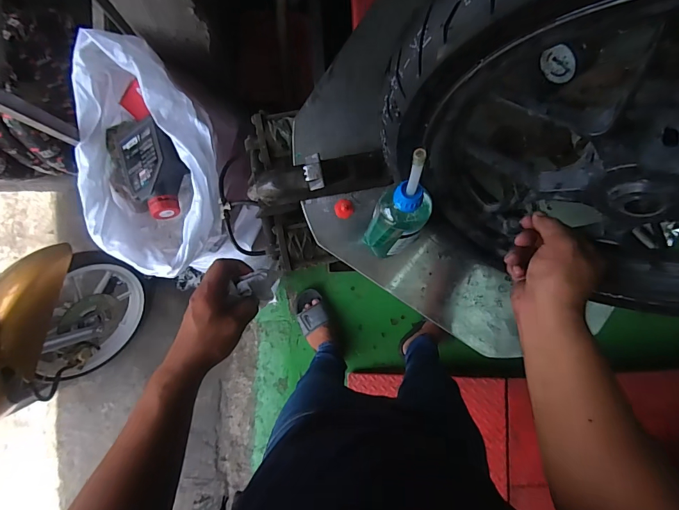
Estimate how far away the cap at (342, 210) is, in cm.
55.8
